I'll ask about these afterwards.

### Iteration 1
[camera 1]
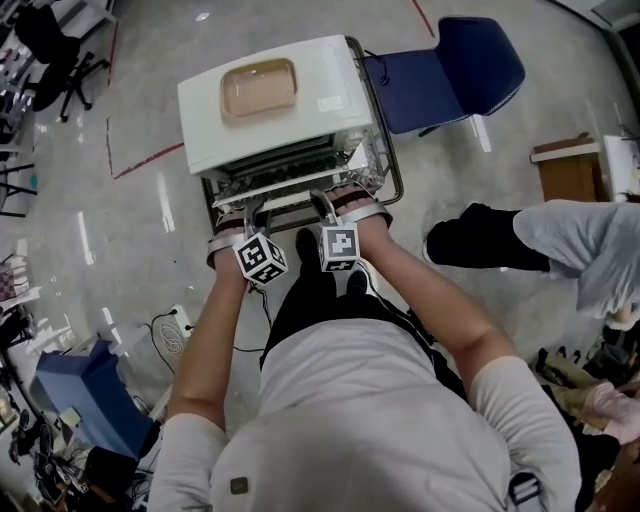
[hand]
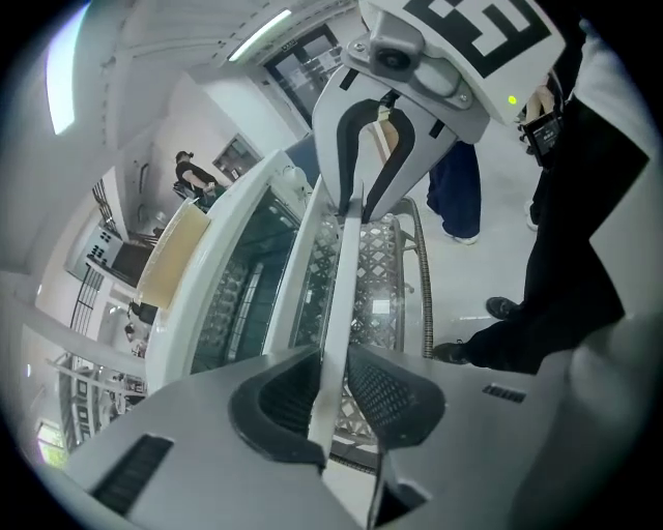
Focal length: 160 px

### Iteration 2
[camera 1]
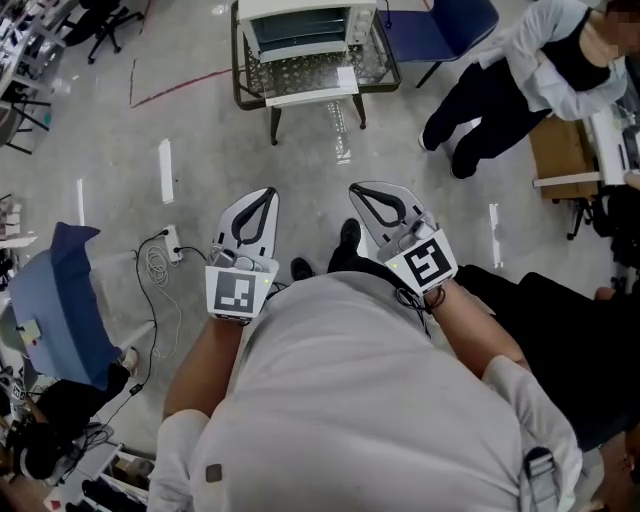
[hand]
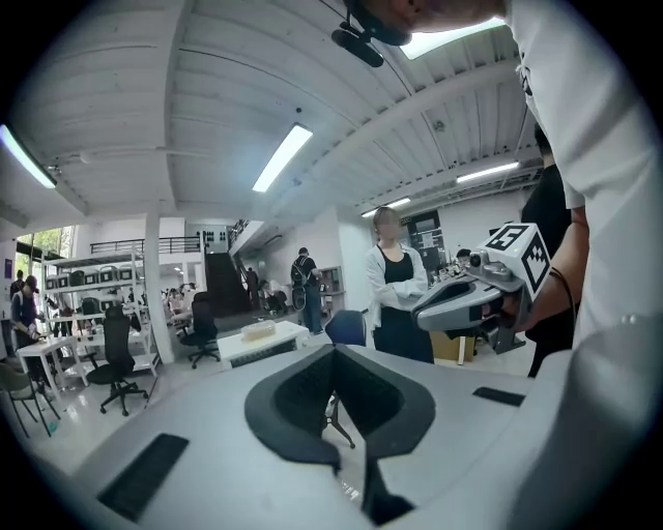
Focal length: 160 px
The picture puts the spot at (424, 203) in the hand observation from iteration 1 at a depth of 1.11 metres.
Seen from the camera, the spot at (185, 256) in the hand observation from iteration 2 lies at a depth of 5.83 metres.
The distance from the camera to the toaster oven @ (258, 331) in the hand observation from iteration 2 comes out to 0.69 metres.
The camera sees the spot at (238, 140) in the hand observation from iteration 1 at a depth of 1.99 metres.
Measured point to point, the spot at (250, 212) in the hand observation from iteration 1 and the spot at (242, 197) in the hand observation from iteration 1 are 0.02 metres apart.
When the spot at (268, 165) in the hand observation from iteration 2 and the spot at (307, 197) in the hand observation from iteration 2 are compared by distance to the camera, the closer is the spot at (268, 165) in the hand observation from iteration 2.
